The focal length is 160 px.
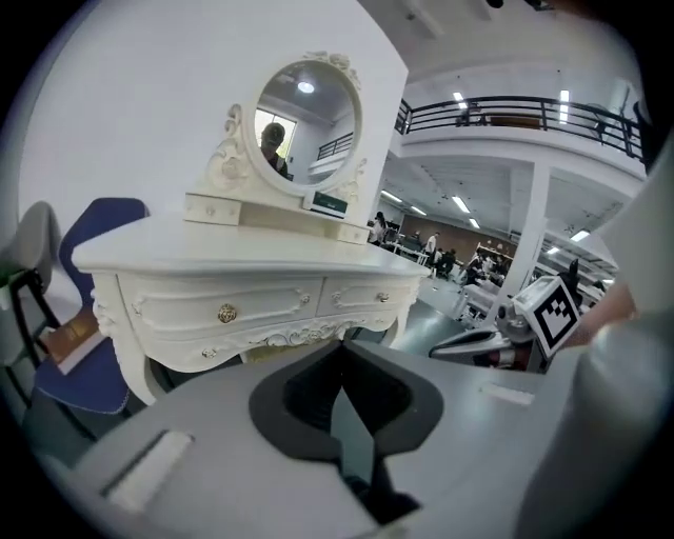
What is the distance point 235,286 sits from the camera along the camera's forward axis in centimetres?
22.6

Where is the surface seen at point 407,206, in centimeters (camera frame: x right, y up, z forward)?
(227.2, 200.9, 487.7)

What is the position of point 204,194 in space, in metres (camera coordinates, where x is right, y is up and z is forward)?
(-0.370, 0.202, 0.341)

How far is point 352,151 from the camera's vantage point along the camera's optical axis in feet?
2.092

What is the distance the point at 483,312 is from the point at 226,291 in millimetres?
3238

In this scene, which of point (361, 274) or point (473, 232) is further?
point (473, 232)

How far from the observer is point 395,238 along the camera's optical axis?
17.446ft

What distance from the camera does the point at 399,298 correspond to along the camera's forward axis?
52.1cm

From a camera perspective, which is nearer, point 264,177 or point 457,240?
point 264,177

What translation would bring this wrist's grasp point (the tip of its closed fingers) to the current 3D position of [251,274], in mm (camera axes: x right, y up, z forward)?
(-148, 42, 126)

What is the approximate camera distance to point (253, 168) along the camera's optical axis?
47.0 centimetres

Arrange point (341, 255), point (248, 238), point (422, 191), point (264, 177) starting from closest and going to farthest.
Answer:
point (248, 238), point (341, 255), point (264, 177), point (422, 191)

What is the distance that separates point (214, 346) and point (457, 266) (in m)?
6.504

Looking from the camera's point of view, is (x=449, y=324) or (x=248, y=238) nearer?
(x=248, y=238)

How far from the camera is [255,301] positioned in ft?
0.854

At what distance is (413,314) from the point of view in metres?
1.870

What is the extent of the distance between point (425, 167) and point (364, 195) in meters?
3.349

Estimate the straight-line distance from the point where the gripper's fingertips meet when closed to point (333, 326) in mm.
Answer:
322

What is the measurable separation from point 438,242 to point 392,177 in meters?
3.043

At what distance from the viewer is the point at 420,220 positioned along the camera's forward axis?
17.268 feet

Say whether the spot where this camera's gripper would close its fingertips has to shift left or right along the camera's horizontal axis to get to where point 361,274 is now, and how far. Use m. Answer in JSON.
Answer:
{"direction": "right", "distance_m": 0.049}

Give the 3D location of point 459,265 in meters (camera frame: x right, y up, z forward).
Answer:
(4.269, 0.044, 4.838)

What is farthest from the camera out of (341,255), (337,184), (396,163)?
(396,163)

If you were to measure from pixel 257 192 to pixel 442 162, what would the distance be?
10.577 feet

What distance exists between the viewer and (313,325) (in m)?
0.374

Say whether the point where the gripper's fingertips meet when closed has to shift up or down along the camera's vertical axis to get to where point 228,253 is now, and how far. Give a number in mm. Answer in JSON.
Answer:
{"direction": "up", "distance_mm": 76}

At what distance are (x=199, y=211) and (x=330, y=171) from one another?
536 mm
